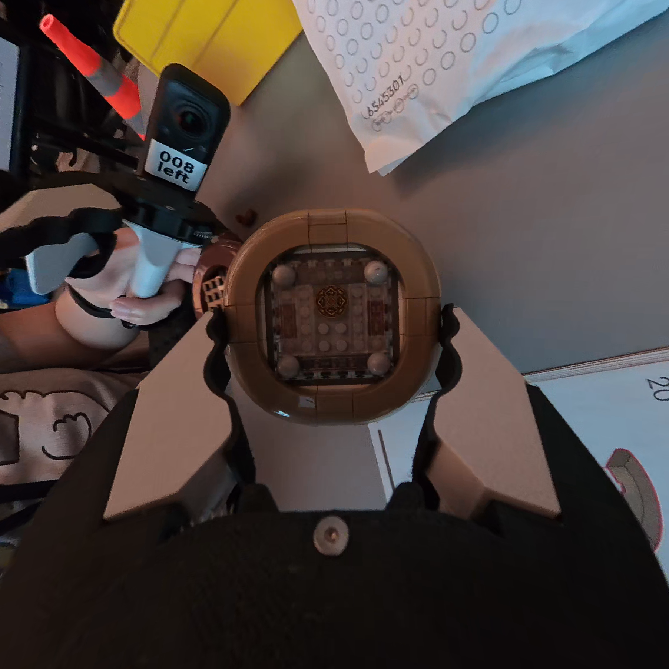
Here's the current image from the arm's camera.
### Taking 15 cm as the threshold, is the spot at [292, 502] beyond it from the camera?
Yes

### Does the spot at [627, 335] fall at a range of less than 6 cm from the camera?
No

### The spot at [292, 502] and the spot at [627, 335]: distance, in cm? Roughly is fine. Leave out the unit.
23

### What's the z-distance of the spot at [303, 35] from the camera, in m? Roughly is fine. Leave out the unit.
0.23

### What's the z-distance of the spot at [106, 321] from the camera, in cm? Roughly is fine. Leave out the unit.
39

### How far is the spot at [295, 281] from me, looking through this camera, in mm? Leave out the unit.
129

